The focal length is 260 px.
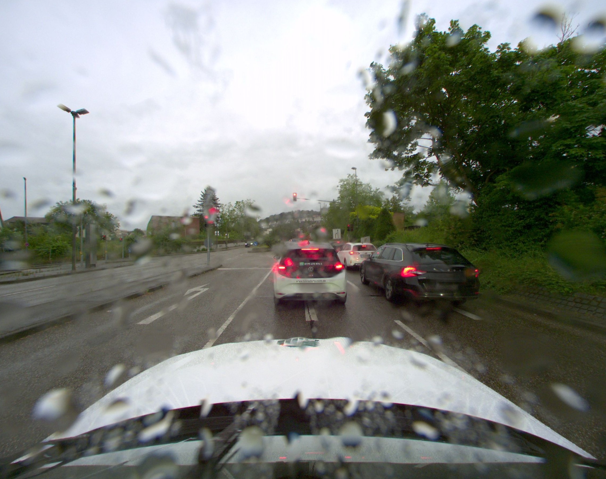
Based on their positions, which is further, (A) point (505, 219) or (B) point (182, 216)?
(B) point (182, 216)

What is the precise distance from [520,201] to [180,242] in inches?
1669

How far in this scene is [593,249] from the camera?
260 inches

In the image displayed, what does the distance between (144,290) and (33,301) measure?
2799 millimetres

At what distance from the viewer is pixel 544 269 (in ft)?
22.1

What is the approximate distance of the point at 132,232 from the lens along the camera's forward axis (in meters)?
37.4

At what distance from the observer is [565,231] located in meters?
7.18

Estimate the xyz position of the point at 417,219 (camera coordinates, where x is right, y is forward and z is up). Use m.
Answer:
(10.59, 24.57, 1.83)

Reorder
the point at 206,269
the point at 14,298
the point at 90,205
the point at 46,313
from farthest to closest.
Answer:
the point at 90,205, the point at 206,269, the point at 14,298, the point at 46,313

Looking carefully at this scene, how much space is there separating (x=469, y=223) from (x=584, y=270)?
501cm

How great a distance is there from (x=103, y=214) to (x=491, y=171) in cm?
8658

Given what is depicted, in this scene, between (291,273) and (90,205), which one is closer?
(291,273)

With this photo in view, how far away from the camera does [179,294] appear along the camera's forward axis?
7605mm

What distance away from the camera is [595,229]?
262 inches

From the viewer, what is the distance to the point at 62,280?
12.0m

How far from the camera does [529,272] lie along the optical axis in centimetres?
689

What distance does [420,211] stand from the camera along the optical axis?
82.6 feet

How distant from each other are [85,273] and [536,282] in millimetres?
20079

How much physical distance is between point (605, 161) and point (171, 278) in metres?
14.1

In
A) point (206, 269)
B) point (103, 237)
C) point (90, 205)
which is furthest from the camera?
point (90, 205)

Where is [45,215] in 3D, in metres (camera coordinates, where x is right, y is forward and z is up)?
(-63.24, 61.35, 5.70)

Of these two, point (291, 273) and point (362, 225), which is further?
point (362, 225)

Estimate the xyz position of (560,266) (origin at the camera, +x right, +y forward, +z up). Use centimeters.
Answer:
(605, 634, -64)
